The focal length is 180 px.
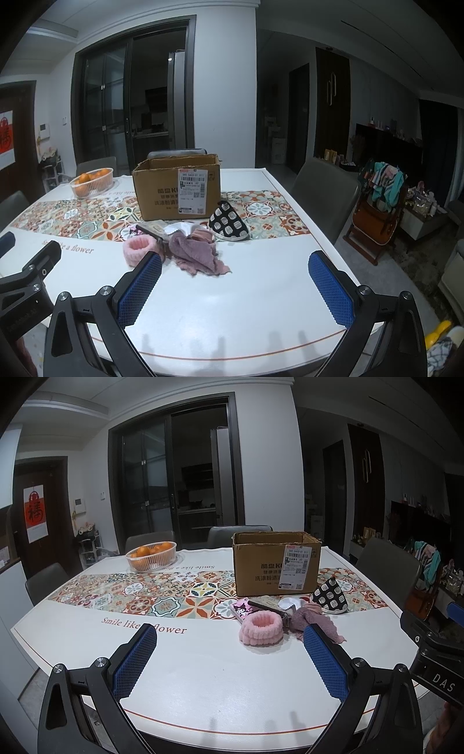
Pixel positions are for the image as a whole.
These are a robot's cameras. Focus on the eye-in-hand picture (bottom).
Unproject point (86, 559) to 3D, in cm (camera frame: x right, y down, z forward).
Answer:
(-188.1, -19.2, 177.0)

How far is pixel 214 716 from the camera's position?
0.651 feet

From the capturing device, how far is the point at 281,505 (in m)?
1.554

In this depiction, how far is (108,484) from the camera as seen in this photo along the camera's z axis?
1.566 metres

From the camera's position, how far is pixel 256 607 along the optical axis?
39.1cm

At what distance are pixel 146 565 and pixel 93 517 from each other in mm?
1917

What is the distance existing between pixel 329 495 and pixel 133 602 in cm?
377.8

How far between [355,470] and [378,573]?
2.382 metres

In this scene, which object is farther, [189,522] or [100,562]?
[189,522]

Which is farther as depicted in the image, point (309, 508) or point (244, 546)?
point (309, 508)

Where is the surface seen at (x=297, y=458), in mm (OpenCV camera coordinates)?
(641, -1094, 1332)

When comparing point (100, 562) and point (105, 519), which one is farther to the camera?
point (105, 519)

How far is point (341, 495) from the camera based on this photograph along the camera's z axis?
2.472 m

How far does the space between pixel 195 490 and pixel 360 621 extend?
3.944 meters

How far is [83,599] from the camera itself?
0.517 m

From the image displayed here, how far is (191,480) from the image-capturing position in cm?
343.4

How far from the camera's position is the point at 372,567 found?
0.566 metres
